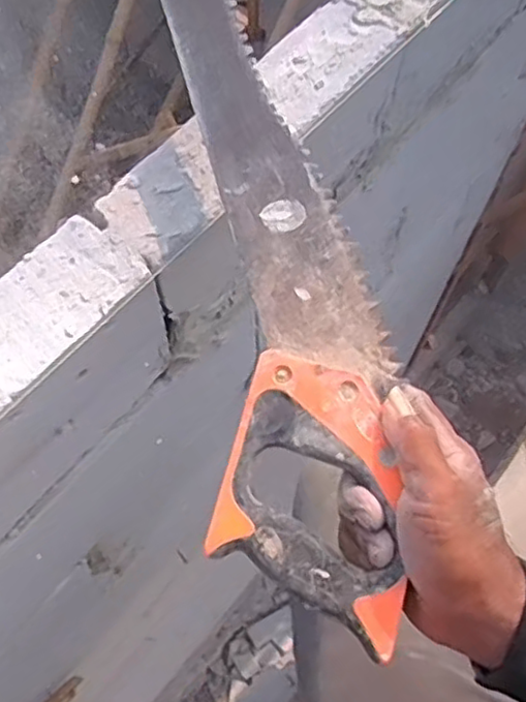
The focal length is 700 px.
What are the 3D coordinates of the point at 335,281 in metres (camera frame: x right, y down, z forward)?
(0.044, -0.042, 0.420)

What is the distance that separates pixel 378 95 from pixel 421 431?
0.38 metres

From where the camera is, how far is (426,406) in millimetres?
399

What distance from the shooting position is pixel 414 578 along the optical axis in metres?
0.37

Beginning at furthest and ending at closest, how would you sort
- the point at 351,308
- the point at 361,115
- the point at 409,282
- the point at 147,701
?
the point at 147,701
the point at 409,282
the point at 361,115
the point at 351,308

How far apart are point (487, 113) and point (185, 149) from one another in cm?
68.8

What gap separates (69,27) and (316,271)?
242.6 centimetres

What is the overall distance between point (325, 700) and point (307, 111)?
1.430ft

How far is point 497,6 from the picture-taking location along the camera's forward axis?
0.72 metres

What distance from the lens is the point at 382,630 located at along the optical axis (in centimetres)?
36.8

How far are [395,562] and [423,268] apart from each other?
1.34 metres

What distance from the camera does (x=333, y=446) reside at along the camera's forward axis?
1.288ft

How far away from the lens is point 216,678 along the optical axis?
257.6 centimetres

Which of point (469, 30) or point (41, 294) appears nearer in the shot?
point (41, 294)

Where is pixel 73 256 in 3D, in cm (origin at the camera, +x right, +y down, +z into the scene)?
(-13.2, -6.6, 48.3)

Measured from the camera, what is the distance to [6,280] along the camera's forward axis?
0.47 metres

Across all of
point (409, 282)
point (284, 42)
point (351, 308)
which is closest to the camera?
point (351, 308)

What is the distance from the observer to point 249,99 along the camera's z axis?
451 millimetres

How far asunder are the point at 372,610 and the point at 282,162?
26.9 centimetres

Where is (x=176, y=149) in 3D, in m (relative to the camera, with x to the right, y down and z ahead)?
(-0.065, -0.152, 0.519)

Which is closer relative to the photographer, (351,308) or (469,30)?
(351,308)

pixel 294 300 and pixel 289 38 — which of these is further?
pixel 289 38

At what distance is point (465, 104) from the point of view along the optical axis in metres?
1.02
